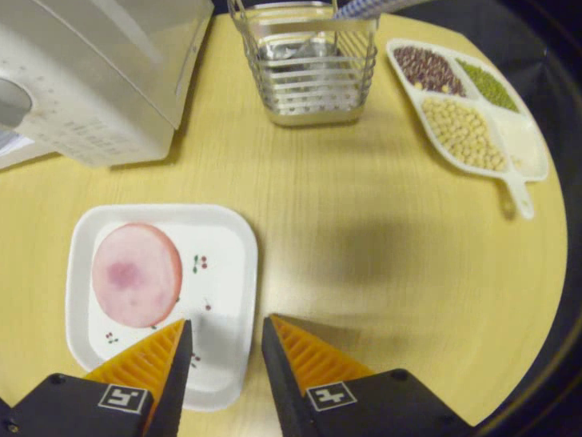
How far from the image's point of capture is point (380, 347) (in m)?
0.18

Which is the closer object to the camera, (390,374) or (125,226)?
(390,374)

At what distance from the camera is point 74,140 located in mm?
136

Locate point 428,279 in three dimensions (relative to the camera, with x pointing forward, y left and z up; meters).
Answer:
(0.195, -0.124, -0.056)

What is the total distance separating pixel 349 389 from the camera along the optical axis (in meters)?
0.07

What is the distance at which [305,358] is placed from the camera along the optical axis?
10.7cm

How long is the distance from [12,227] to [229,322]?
33.7cm

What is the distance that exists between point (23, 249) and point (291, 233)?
1.083 ft

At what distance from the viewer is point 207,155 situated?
0.22 metres

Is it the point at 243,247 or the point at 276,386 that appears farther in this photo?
the point at 243,247

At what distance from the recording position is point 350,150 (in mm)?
226

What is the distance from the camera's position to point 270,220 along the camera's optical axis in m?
0.21

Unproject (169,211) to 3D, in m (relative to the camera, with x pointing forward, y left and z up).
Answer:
(0.186, 0.095, 0.006)

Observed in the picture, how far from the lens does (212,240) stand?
19.4 centimetres

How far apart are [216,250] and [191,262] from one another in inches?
0.92

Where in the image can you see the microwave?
(70, 49)

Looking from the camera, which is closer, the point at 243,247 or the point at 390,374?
the point at 390,374

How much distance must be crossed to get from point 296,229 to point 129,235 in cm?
14.4
